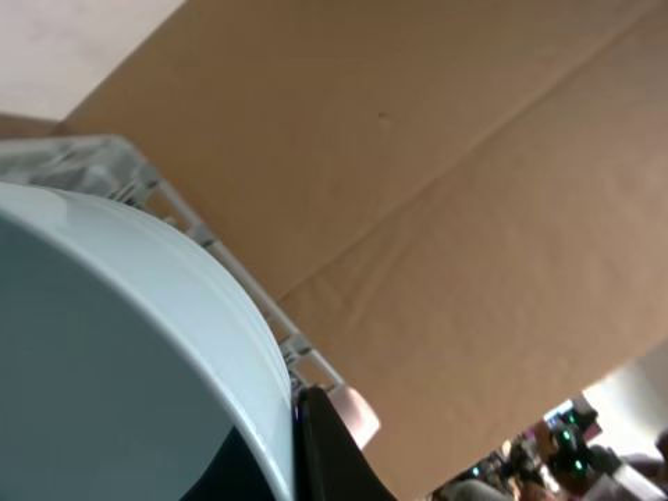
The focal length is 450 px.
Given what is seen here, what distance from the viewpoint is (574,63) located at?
24.91 inches

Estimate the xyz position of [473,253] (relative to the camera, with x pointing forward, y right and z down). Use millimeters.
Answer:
(680, 202, 5)

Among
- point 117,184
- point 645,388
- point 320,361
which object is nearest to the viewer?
point 117,184

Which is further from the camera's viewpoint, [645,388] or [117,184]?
[645,388]

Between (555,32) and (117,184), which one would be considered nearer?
(117,184)

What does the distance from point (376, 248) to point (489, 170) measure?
7.53 inches

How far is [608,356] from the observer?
0.716 m

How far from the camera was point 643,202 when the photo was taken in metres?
0.670

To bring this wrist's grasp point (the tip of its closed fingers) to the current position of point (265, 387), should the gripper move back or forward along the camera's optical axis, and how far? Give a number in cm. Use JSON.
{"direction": "back", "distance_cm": 2.0}

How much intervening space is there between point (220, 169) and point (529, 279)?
1.576 ft

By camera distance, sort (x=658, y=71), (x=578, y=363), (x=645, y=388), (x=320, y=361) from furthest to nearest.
(x=645, y=388), (x=578, y=363), (x=658, y=71), (x=320, y=361)

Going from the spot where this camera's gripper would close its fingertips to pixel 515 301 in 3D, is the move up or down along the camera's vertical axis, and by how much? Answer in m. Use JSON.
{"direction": "down", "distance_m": 0.041}

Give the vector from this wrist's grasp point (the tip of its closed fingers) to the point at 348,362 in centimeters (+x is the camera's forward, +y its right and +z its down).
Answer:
(61.5, 3.1, 14.1)

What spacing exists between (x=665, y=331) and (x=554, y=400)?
0.187 metres

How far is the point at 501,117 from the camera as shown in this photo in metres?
0.644

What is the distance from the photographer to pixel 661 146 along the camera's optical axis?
65.6cm

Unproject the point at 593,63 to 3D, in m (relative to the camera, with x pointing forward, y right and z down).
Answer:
(0.633, 0.345, -0.251)

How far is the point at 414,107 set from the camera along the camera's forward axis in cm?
63.8

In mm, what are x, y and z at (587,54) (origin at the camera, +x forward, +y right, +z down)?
(631, 336, -261)

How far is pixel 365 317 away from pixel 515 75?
1.306 ft

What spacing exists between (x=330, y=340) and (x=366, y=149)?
0.956 ft

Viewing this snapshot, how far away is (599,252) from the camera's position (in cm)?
68.3

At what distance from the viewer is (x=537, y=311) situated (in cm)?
69.9

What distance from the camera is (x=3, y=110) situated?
50.1 centimetres

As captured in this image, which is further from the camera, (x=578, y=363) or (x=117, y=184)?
(x=578, y=363)

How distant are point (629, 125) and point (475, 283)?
295mm

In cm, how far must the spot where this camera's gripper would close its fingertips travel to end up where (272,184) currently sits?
58.0
